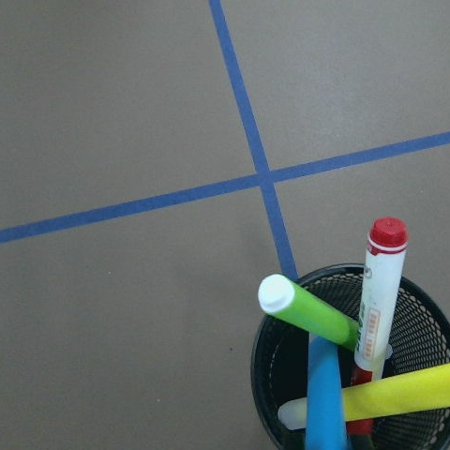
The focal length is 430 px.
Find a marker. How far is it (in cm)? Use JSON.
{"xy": [285, 300], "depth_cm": 15.4}
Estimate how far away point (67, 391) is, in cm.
26.5
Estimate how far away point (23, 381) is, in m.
0.266
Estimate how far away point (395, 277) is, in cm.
15.4
